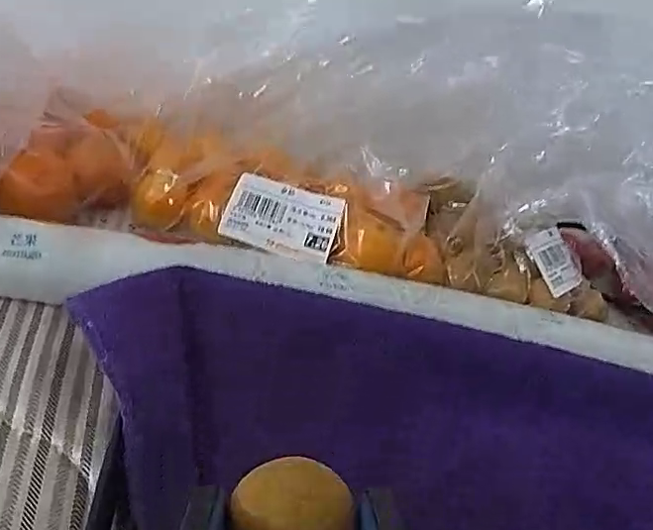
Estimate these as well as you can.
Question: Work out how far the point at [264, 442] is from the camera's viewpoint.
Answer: The depth is 211 mm.

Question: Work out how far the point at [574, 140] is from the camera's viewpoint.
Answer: The depth is 345 mm.

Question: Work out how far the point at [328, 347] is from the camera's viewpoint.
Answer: The depth is 235 mm.

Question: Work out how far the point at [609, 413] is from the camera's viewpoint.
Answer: The depth is 261 mm.

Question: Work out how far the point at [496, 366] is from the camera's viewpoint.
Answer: The depth is 252 mm.

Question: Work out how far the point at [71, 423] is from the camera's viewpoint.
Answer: The depth is 200 mm.

